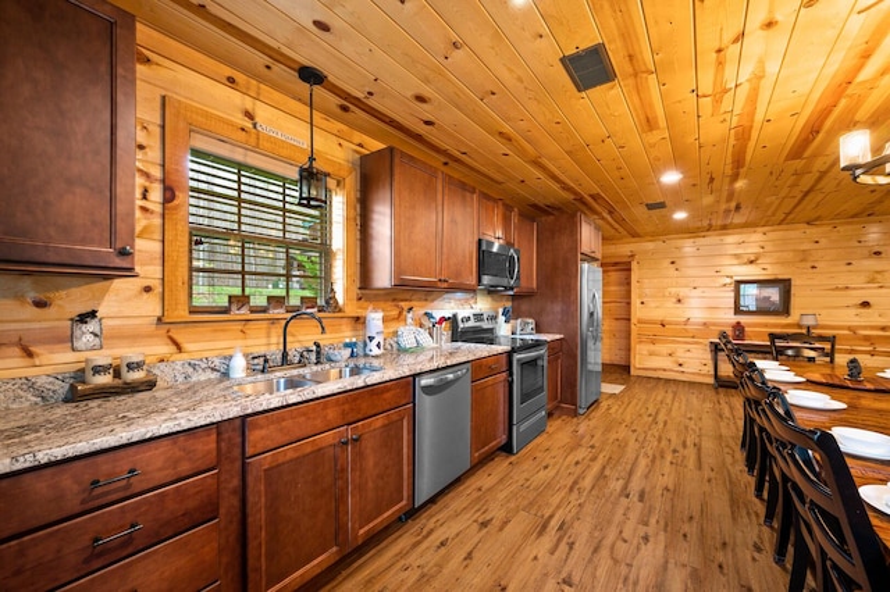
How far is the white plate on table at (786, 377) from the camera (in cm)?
255.1
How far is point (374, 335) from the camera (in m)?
2.56
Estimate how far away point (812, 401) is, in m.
1.92
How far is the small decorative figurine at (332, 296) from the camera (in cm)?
248.0
